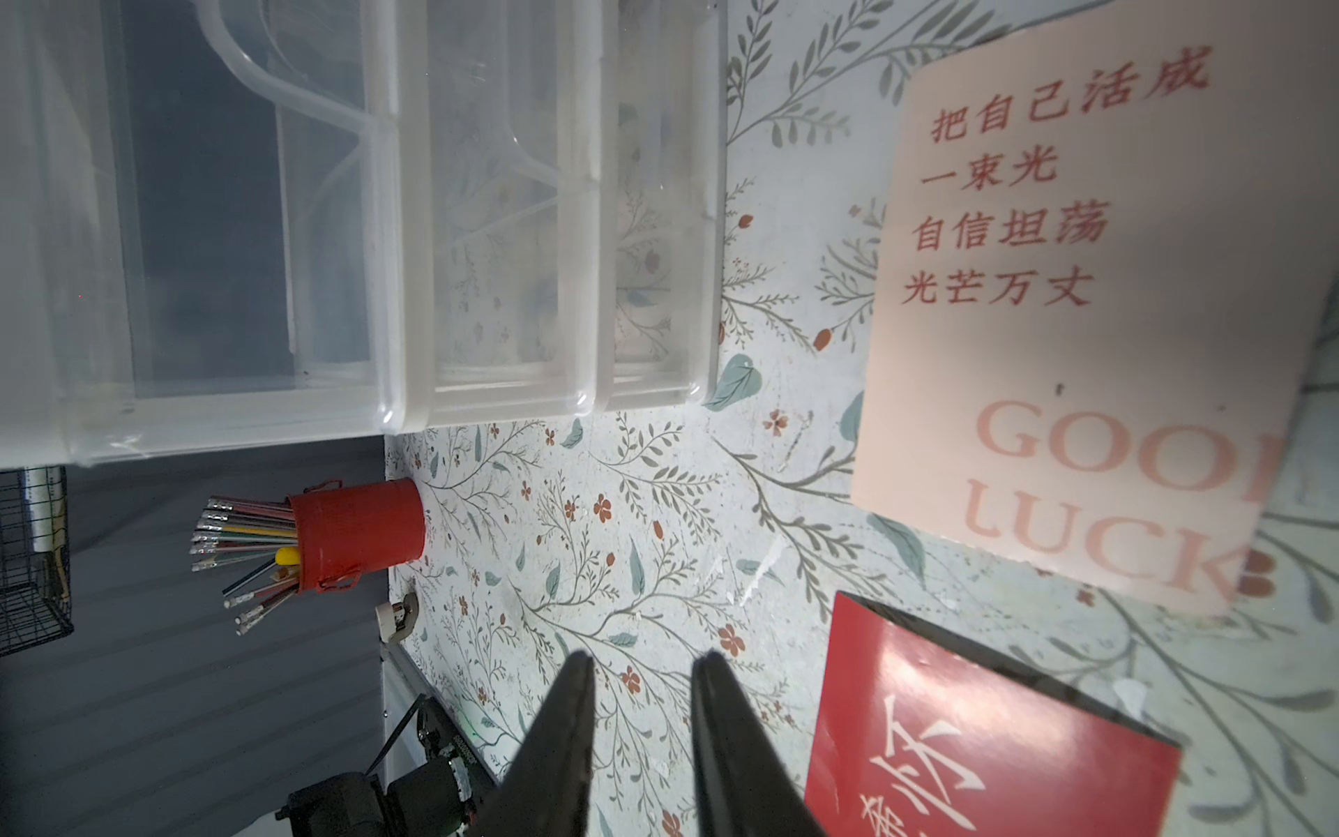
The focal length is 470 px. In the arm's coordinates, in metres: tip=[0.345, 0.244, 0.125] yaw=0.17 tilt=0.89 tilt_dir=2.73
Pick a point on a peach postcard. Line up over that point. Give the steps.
Peach postcard: at (1087, 291)
Going straight down, the gripper lands at: (875, 553)
Offset right in the image ~ 0.057 m
Offset up in the image ~ 0.083 m
Image right, in the arm's axes = (cos(yaw), sin(yaw)) = (cos(0.17), sin(0.17)) = (0.986, 0.169)
Image up, in the arm's axes = (-sin(yaw), cos(yaw)) = (-0.169, 0.986)
Move = offset right * image right + offset up * image up = 0.057 * (0.986, 0.169) + 0.083 * (-0.169, 0.986) = (0.042, 0.091) m
Target = tip + move = (0.345, 0.244) + (0.042, 0.091) = (0.387, 0.335) m
Length of the move = sqrt(0.042**2 + 0.091**2) = 0.100 m
Already lined up (within 0.02 m)? 0.100 >= 0.02, so no
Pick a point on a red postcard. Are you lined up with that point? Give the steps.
Red postcard: at (978, 738)
Going straight down, the gripper lands at: (875, 553)
Offset right in the image ~ 0.033 m
Offset up in the image ~ -0.049 m
Image right, in the arm's axes = (cos(yaw), sin(yaw)) = (cos(0.17), sin(0.17)) = (0.986, 0.169)
Image up, in the arm's axes = (-sin(yaw), cos(yaw)) = (-0.169, 0.986)
Move = offset right * image right + offset up * image up = 0.033 * (0.986, 0.169) + (-0.049) * (-0.169, 0.986) = (0.041, -0.043) m
Target = tip + move = (0.345, 0.244) + (0.041, -0.043) = (0.386, 0.201) m
Length of the move = sqrt(0.041**2 + (-0.043)**2) = 0.059 m
Lined up (within 0.02 m)? 0.059 >= 0.02, so no
